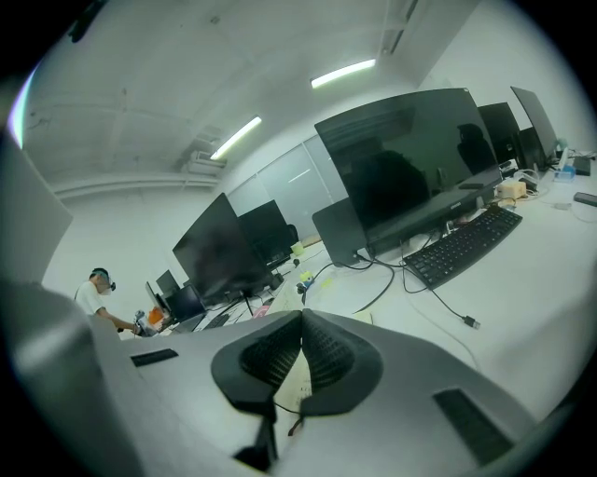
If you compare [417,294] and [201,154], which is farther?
[201,154]

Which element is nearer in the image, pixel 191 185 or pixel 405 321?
pixel 405 321

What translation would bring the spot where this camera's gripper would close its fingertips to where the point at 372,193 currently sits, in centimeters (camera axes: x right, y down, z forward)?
(19.7, -17.7, 23.6)

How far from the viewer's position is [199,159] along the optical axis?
2.56 meters

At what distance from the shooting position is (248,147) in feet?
10.31

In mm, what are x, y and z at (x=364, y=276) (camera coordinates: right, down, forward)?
(214, 122, 448)

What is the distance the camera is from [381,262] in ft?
1.52

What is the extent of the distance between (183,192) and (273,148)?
8.205 ft

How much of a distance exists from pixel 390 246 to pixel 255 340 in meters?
0.56

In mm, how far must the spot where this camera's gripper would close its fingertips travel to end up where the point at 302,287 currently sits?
390

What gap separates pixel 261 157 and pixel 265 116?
42.75 inches

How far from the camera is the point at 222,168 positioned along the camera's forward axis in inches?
135.59

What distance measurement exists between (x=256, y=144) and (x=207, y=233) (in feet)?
11.58

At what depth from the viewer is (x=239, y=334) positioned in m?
0.06

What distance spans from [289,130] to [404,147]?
3460 mm

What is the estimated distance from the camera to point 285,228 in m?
1.09

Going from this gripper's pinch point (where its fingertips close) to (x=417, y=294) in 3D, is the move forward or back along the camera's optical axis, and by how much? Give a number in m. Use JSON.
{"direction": "forward", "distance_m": 0.153}

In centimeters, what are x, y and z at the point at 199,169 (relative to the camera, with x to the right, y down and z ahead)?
(-252.2, -176.6, 285.7)

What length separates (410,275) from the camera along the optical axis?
327mm

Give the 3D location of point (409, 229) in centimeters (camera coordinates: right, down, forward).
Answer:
(31.0, -3.0, 34.8)

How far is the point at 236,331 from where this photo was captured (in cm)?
6.6

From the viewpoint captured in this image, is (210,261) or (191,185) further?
(191,185)

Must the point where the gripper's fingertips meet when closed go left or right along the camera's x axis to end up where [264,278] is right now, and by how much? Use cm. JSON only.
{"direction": "left", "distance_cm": 13.4}

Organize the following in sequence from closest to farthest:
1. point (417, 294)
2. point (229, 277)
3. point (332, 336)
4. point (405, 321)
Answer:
point (332, 336)
point (405, 321)
point (417, 294)
point (229, 277)

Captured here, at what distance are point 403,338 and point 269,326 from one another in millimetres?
74

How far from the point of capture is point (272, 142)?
297.8 centimetres

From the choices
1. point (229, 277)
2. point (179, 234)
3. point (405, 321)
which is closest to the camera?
point (405, 321)
